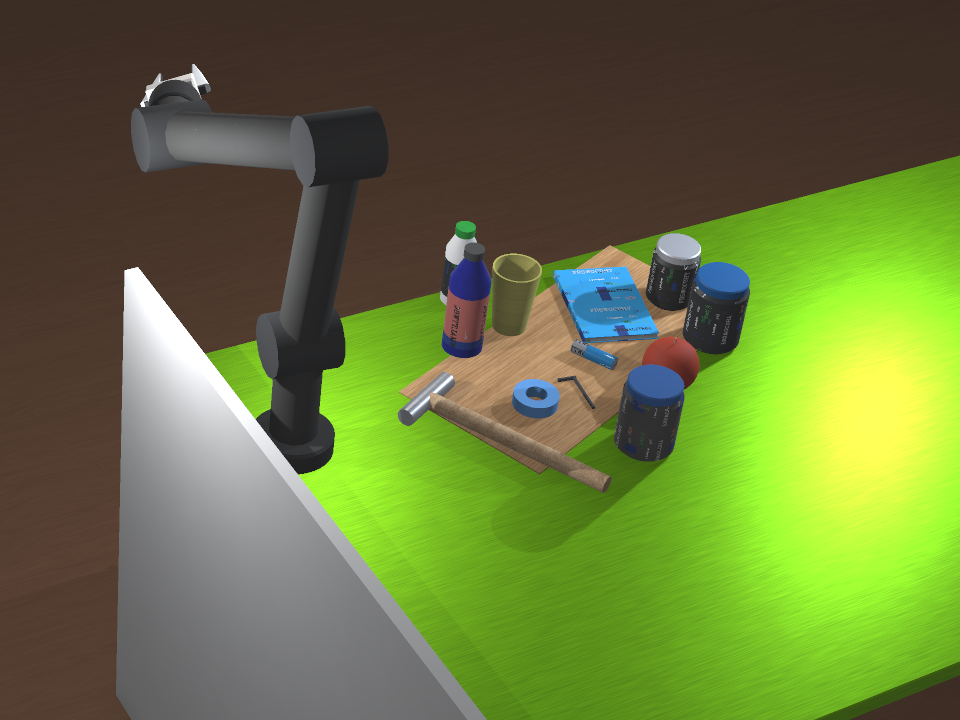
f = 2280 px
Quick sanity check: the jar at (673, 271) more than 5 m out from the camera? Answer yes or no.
no
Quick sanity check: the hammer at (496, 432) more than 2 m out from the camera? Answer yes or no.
yes
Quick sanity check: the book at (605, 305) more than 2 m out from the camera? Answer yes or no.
yes
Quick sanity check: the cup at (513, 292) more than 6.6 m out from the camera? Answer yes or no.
no
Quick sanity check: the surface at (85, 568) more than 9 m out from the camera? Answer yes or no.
no
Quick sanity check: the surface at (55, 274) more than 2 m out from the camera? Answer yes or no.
yes
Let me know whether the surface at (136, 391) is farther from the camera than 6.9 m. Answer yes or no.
no
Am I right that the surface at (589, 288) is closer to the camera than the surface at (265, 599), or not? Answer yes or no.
no
